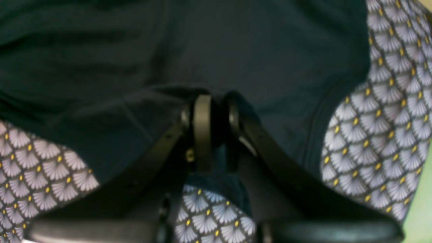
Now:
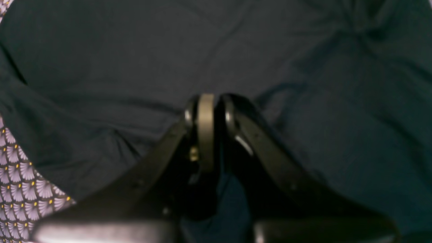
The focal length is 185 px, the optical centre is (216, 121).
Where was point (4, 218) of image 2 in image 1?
out of view
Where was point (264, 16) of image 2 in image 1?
out of view
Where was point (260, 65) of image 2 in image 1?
out of view
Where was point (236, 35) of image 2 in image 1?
out of view
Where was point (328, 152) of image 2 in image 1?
[233, 12]
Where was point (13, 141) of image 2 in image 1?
out of view
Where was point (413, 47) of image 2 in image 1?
out of view
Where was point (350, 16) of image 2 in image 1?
out of view
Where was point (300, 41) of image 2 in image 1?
out of view
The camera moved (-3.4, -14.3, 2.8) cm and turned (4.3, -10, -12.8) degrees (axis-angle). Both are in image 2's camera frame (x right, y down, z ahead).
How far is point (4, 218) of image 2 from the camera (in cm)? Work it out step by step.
Match in image 1: out of view, so can't triangulate
Estimated depth ≈ 24.6 cm
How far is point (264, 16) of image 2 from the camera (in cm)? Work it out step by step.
Match in image 1: out of view, so can't triangulate
Estimated depth ≈ 22.5 cm
